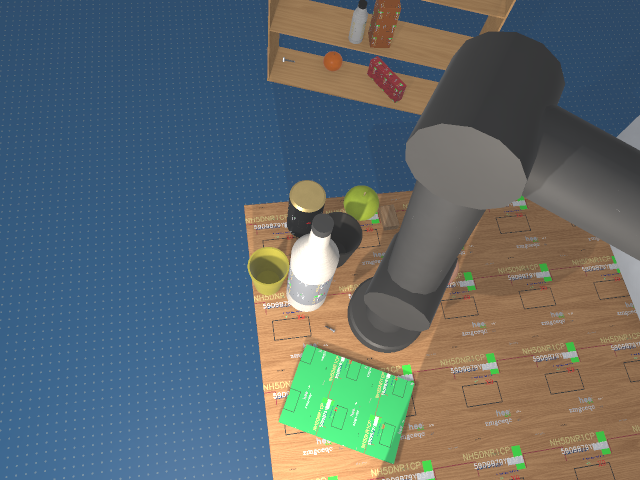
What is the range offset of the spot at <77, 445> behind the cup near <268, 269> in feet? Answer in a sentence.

Along the optical axis, the spot at <77, 445> lies beyond the cup near <268, 269> by 1.8 ft.

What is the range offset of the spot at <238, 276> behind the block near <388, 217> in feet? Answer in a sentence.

Along the optical axis, the spot at <238, 276> lies beyond the block near <388, 217> by 2.4 ft.

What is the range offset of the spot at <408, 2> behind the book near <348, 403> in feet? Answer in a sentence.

Along the optical axis, the spot at <408, 2> lies beyond the book near <348, 403> by 4.9 ft.

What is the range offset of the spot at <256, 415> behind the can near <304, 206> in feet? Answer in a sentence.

Along the optical axis, the spot at <256, 415> lies beyond the can near <304, 206> by 2.3 ft.

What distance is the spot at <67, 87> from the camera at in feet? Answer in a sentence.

From where the picture was taken, the spot at <67, 87> is about 6.7 ft away.

